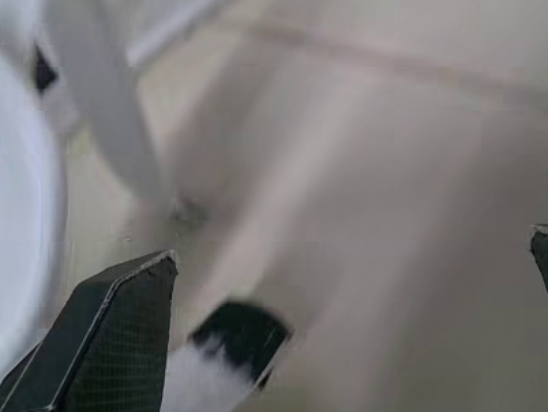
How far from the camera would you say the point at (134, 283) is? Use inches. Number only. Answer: 3.3
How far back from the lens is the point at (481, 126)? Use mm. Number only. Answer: 161
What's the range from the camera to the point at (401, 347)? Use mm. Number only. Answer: 136
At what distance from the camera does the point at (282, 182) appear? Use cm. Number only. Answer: 17.9
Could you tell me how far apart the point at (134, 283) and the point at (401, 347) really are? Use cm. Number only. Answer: 8.0
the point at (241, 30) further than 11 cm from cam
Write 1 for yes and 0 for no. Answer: 1
